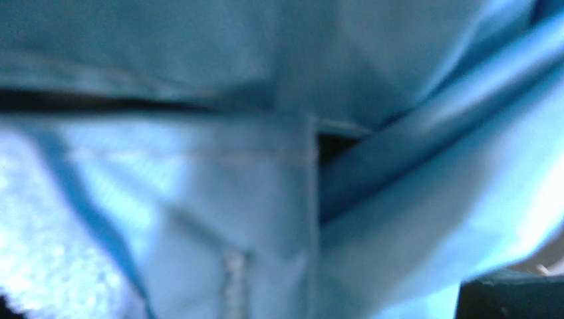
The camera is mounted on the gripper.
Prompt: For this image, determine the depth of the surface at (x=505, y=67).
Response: 101 millimeters

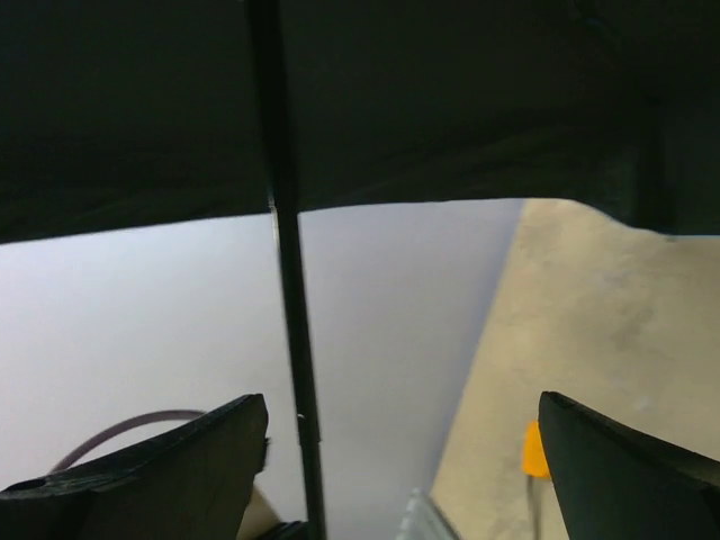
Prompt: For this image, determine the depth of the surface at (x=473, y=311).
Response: 751 millimeters

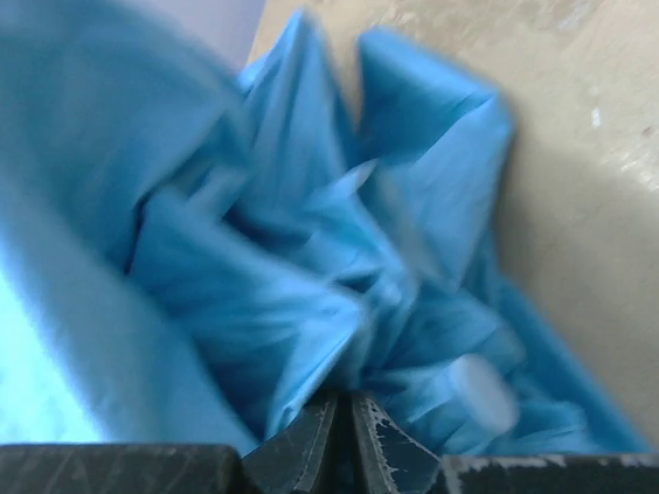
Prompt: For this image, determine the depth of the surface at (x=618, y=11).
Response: 242 millimeters

